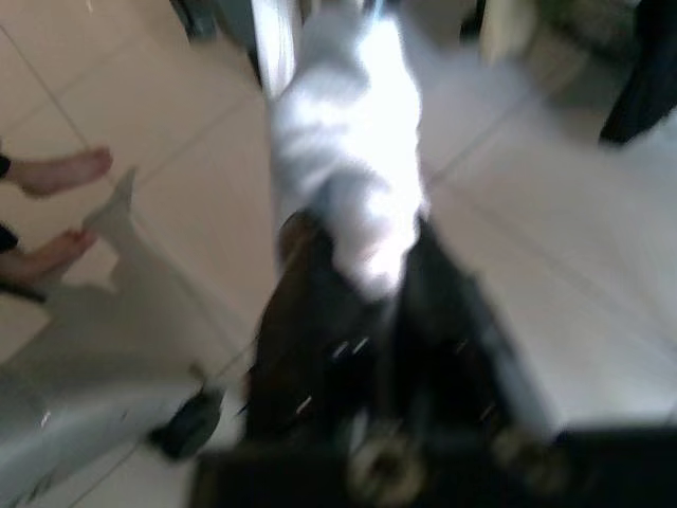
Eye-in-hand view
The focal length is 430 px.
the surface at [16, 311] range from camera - 94.2 cm
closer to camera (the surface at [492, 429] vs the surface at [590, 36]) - the surface at [492, 429]
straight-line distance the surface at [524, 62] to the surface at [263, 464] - 104.1 cm
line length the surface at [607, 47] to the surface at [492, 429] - 104.2 cm
